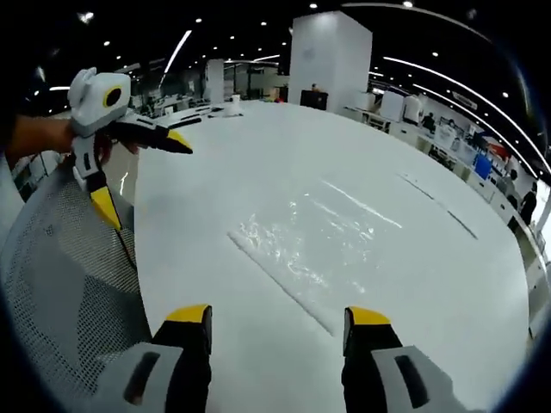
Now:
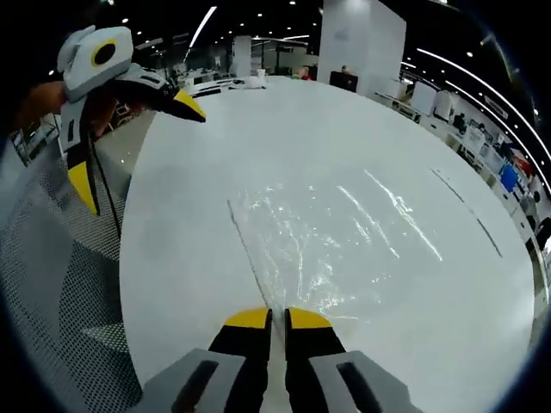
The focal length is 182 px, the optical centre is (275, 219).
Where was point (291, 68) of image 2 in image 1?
[262, 89]
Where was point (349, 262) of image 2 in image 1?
[340, 265]
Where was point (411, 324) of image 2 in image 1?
[402, 308]
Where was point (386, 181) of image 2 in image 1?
[362, 193]
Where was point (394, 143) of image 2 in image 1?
[367, 156]
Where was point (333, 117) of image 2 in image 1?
[309, 139]
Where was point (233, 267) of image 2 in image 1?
[244, 281]
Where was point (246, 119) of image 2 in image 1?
[230, 148]
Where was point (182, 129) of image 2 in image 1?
[170, 160]
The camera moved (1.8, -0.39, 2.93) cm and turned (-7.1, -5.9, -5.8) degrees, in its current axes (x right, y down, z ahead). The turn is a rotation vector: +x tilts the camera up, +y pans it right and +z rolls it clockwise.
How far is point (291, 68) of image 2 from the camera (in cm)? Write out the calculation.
Same point in image 1: (262, 89)
Lens distortion: too large to triangulate
Estimated depth ≈ 391.8 cm
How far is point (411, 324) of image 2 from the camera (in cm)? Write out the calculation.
Same point in image 1: (402, 308)
Lens distortion: too large to triangulate
Estimated depth ≈ 10.8 cm
